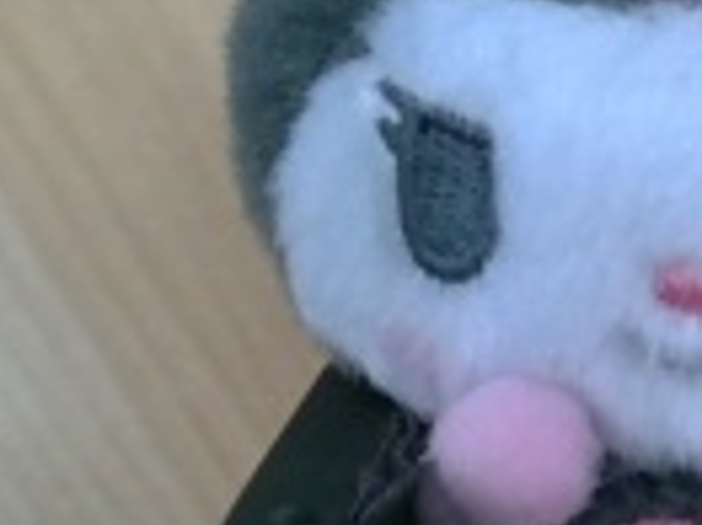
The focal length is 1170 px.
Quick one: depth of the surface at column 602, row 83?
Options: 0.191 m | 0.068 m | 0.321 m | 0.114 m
0.068 m
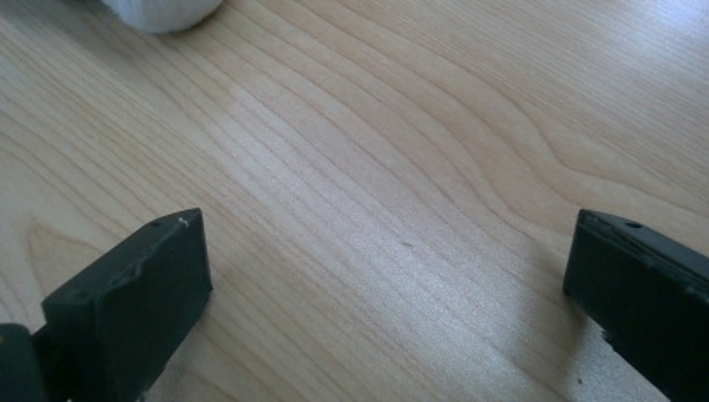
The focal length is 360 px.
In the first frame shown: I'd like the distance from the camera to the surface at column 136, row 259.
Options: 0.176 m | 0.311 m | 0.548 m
0.311 m
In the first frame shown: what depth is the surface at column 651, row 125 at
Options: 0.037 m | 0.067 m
0.067 m
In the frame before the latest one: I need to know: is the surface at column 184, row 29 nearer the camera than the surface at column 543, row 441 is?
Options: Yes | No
No
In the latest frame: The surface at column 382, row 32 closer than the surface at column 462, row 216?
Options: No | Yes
No
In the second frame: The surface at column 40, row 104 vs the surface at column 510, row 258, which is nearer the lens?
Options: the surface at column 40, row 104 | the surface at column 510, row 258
the surface at column 510, row 258
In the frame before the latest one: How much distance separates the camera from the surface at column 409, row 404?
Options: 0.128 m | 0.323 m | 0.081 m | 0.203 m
0.081 m
